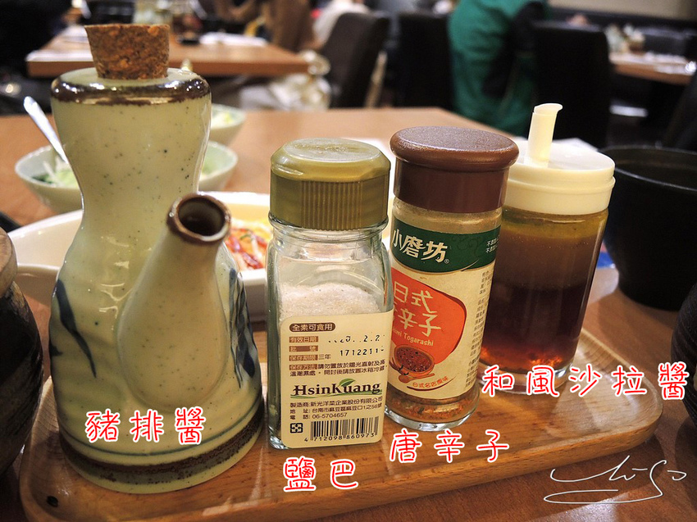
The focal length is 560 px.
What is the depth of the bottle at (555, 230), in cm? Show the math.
Opposite edges: (558, 104), (502, 371)
True size ≈ 11.7 cm
Size in the image = √((558 - 502)² + (371 - 104)²) = 273 px
Distance from the camera = focal length × true size / size in the image = 560 × 11.7 / 273 = 24.0 cm
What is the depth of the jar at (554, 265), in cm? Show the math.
Opposite edges: (560, 105), (504, 372)
True size ≈ 11.7 cm
Size in the image = √((560 - 504)² + (372 - 105)²) = 273 px
Distance from the camera = focal length × true size / size in the image = 560 × 11.7 / 273 = 24.0 cm
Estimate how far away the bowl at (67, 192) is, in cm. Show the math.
Opposite edges: (15, 173), (236, 167)
True size ≈ 15.7 cm
Size in the image = √((236 - 15)² + (173 - 167)²) = 221 px
Distance from the camera = focal length × true size / size in the image = 560 × 15.7 / 221 = 39.8 cm
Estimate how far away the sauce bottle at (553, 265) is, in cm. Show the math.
Opposite edges: (559, 104), (505, 372)
True size ≈ 11.7 cm
Size in the image = √((559 - 505)² + (372 - 104)²) = 273 px
Distance from the camera = focal length × true size / size in the image = 560 × 11.7 / 273 = 24.0 cm
